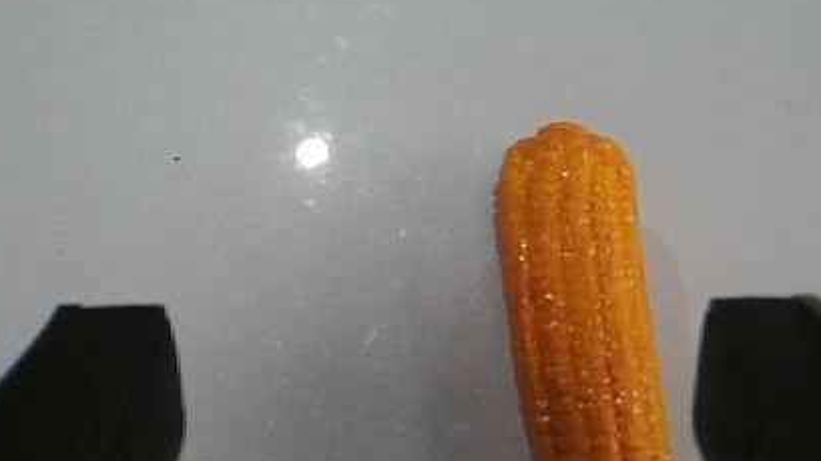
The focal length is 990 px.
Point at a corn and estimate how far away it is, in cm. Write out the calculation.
Location: (585, 351)
Edges: (514, 370), (655, 351)
Apparent size = √((655 - 514)² + (370 - 351)²) = 142 px
True size ≈ 4.1 cm
Distance = focal length × true size / apparent size = 990 × 4.1 / 142 = 28.6 cm
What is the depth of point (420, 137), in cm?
37.9
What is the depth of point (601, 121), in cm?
36.9
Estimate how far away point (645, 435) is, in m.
0.274
